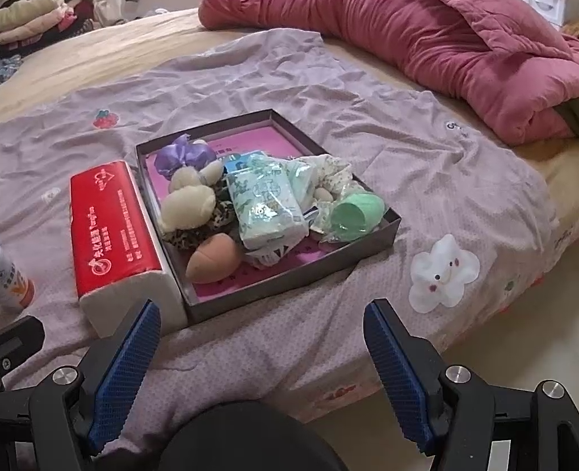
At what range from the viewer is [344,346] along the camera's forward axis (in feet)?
1.031

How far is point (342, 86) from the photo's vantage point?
2.013ft

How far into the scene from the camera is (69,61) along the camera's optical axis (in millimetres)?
1030

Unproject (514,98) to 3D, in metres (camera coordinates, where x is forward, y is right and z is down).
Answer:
(0.455, 0.373, -0.214)

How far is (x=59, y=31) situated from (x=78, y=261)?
2002 millimetres

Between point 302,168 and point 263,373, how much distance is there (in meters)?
0.199

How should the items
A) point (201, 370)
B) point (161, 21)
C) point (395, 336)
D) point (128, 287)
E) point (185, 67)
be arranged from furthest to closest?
point (161, 21)
point (185, 67)
point (201, 370)
point (128, 287)
point (395, 336)

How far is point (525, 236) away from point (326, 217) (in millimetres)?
299

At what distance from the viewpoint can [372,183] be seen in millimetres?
424

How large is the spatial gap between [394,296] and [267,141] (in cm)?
30.4

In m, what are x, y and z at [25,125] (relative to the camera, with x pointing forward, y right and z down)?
(0.603, -0.601, -0.241)

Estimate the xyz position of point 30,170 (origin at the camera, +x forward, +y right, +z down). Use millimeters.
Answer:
(489, -458, -109)

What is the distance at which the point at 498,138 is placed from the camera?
533 mm

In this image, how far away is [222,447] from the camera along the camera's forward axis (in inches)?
8.94

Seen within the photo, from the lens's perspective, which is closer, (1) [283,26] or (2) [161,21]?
(1) [283,26]

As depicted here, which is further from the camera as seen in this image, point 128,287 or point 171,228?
point 171,228

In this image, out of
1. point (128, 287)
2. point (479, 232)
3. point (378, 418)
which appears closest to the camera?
point (128, 287)

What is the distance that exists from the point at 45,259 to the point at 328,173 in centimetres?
35.8

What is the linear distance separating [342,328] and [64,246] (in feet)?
1.112

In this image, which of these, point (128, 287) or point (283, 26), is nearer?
point (128, 287)

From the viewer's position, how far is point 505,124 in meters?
0.487

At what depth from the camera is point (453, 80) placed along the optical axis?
0.576 m

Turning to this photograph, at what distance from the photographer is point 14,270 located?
0.945 ft
